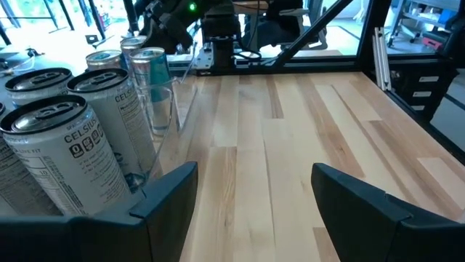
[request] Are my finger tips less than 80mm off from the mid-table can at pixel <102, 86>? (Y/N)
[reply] N.
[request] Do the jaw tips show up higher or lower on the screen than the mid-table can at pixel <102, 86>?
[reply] Lower.
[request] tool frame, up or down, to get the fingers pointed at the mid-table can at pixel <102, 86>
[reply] Up.
